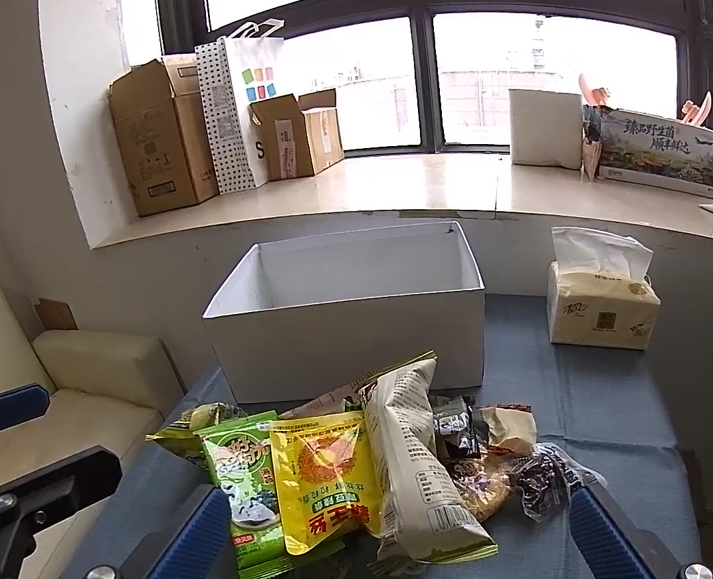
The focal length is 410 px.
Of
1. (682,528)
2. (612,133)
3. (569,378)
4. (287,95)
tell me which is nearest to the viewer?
(682,528)

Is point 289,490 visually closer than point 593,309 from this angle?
Yes

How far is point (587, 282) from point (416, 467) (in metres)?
0.340

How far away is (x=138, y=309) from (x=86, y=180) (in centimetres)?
36.2

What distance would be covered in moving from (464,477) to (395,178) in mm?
627

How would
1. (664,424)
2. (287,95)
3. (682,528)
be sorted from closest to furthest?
(682,528) → (664,424) → (287,95)

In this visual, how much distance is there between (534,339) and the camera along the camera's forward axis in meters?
0.480

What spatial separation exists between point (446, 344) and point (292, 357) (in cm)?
15.9

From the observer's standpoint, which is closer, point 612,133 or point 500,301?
point 500,301

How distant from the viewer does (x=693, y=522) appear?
216 mm

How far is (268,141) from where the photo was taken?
3.119 feet

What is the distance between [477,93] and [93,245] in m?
1.047

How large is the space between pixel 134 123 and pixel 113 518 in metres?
0.908

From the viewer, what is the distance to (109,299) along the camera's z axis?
0.930 m

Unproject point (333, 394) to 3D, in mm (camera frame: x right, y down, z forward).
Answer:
(-23, 98, 375)

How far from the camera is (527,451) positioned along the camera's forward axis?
1.004ft

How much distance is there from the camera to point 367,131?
1.132 meters

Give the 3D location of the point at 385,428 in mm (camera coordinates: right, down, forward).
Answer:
(19, 93, 262)

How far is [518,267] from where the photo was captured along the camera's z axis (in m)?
0.572

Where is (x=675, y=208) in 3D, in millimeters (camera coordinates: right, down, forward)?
(546, -177, 551)

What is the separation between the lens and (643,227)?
47.4 cm

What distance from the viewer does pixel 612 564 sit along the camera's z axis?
65mm

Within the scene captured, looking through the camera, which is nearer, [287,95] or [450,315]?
[450,315]
